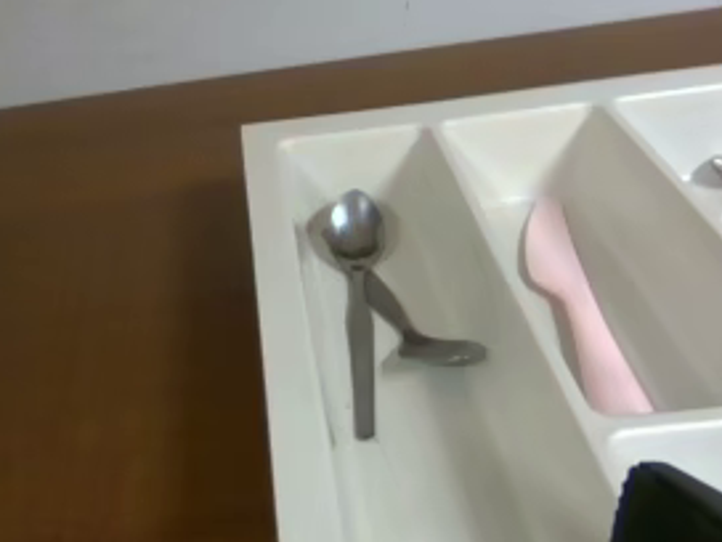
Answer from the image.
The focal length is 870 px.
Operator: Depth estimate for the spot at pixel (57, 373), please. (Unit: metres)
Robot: 0.367 metres
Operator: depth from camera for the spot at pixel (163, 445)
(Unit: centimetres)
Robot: 33.3 centimetres
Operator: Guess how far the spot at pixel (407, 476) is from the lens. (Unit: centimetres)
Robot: 32.1 centimetres
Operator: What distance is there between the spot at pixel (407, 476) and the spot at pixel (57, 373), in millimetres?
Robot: 158 millimetres
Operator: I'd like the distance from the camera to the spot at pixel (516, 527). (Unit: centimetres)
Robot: 30.4 centimetres
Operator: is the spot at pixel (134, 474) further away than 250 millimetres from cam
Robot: yep
